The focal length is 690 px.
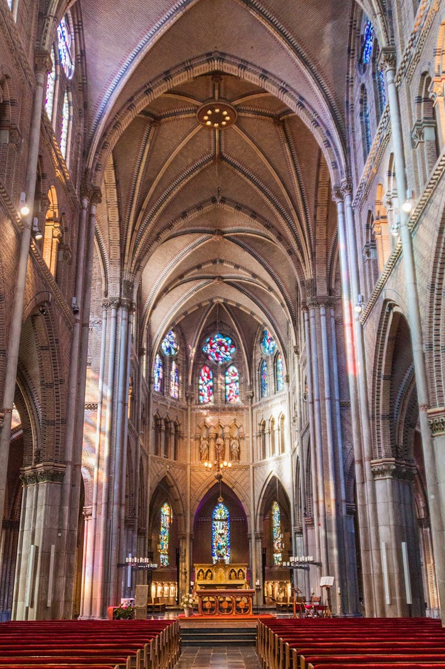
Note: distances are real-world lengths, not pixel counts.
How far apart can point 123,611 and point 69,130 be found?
15021mm

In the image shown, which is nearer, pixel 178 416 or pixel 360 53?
pixel 360 53

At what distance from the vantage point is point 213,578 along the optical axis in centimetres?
2745

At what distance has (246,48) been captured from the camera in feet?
84.7

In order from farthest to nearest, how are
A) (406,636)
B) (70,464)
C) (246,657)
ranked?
1. (70,464)
2. (246,657)
3. (406,636)

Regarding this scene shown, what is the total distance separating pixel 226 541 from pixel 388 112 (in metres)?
34.0

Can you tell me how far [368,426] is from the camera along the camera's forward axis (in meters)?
19.6

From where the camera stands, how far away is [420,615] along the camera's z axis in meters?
17.6

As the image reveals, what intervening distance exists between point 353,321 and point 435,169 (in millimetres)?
7975

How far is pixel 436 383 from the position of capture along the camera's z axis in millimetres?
14460

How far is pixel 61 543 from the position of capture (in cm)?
1889

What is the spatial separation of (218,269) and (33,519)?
2469 cm

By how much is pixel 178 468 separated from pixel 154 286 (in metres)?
12.7

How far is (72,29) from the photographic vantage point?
75.5 feet

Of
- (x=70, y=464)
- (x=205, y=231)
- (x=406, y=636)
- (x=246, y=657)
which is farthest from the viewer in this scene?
(x=205, y=231)

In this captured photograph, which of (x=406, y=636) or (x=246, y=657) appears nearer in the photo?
(x=406, y=636)

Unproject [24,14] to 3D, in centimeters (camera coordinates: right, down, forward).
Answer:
(-478, -769, 1685)

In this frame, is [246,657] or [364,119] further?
[364,119]

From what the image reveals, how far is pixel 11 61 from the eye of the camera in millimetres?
15692

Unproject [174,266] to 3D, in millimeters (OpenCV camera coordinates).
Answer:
(-2656, -3747, 38526)

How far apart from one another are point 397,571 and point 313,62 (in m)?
17.1

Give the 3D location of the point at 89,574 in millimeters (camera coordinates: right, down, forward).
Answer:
(-5246, 9456, 27069)

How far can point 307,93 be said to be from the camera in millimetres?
25427
